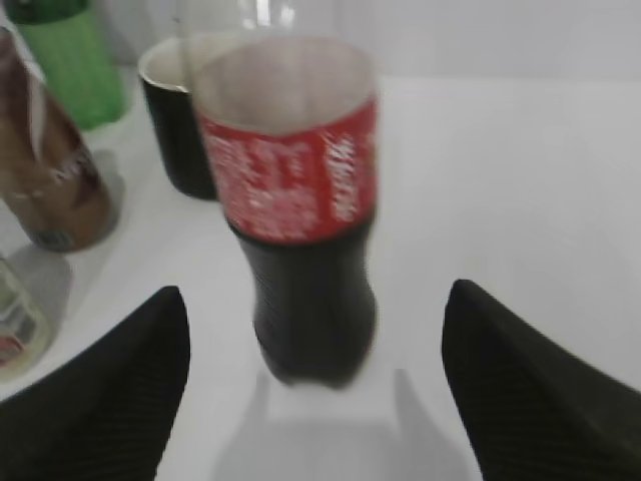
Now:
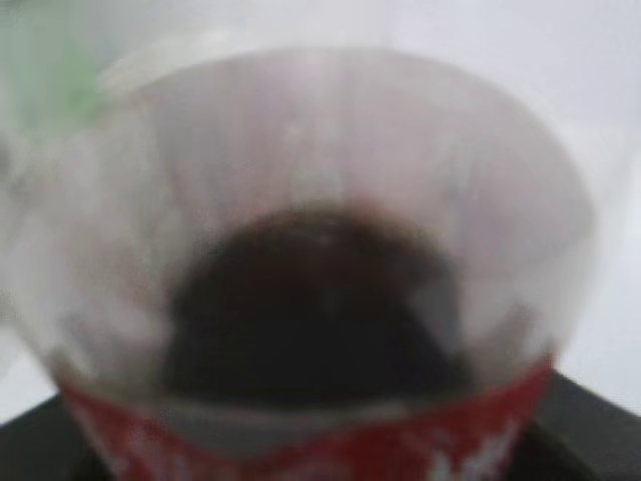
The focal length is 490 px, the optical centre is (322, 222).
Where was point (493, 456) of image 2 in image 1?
on the gripper
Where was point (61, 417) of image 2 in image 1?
on the gripper
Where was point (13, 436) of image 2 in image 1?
on the gripper
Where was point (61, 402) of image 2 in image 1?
on the gripper
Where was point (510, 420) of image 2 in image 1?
on the gripper
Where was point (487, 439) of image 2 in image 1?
on the gripper
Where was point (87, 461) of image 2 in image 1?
on the gripper
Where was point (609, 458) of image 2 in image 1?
on the gripper
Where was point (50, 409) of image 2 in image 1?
on the gripper
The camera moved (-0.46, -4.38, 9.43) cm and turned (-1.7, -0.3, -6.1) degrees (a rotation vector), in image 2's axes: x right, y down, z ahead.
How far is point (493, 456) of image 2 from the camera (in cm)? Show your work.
In image 1: it moves with the camera, so can't triangulate
Estimated depth ≈ 7.0 cm
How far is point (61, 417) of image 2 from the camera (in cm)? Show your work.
In image 1: it moves with the camera, so can't triangulate
Estimated depth ≈ 6.9 cm
